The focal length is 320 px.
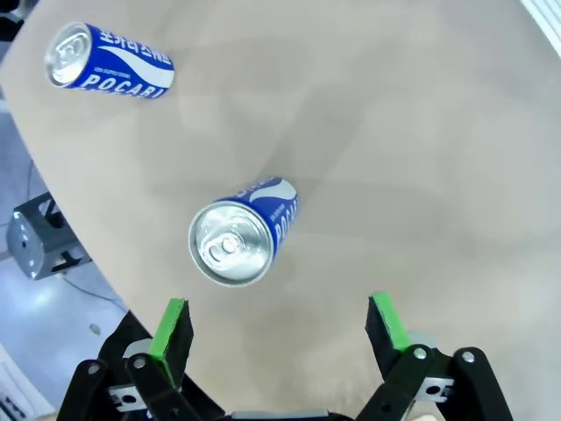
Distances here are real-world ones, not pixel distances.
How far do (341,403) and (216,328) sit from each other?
0.18m

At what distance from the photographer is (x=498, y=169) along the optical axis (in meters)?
0.26

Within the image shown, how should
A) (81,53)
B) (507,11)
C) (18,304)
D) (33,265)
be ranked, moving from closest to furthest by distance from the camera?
(81,53)
(507,11)
(33,265)
(18,304)

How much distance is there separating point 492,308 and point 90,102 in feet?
1.72

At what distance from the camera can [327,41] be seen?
26.2cm

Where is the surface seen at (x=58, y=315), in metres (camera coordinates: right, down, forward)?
(-1.400, 0.631, 1.601)

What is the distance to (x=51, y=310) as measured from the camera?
160.9cm

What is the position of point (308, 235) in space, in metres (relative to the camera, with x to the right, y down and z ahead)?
(0.028, 0.019, 0.306)

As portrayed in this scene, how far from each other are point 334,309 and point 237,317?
10.8 centimetres

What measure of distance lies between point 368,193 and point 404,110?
0.08 m

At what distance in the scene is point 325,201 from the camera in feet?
0.97

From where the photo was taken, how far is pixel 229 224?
18.0 cm

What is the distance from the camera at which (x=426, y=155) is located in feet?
0.88

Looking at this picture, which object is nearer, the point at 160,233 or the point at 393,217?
the point at 393,217

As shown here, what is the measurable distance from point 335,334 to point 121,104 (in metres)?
0.35

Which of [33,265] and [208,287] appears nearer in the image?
[208,287]

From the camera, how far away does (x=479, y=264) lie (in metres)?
0.28

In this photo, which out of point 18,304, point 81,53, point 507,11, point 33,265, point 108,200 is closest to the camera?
point 81,53

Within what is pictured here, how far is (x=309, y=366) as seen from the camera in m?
0.34

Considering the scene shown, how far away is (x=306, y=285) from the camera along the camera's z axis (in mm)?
318

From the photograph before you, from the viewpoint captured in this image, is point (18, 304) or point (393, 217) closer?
point (393, 217)

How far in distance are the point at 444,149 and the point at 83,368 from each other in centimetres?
30.5

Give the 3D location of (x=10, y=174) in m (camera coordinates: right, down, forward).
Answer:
(-1.683, -0.261, 1.468)
